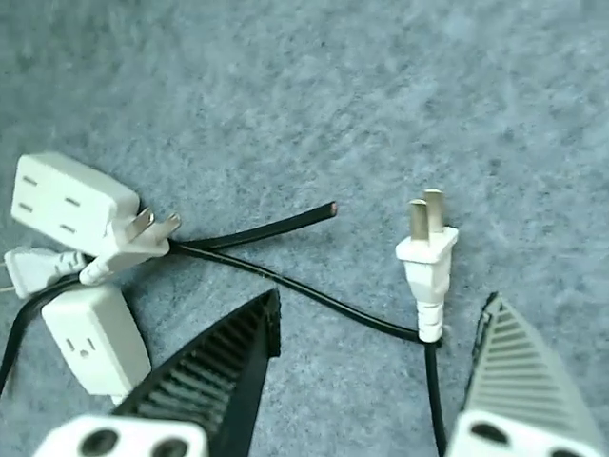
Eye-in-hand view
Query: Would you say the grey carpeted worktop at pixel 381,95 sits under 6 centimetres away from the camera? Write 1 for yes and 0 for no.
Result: 0
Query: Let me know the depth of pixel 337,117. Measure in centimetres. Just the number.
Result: 15.3
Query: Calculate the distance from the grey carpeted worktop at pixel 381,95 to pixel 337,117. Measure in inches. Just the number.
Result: 0.7
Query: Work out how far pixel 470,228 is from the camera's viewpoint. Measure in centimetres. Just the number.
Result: 15.1
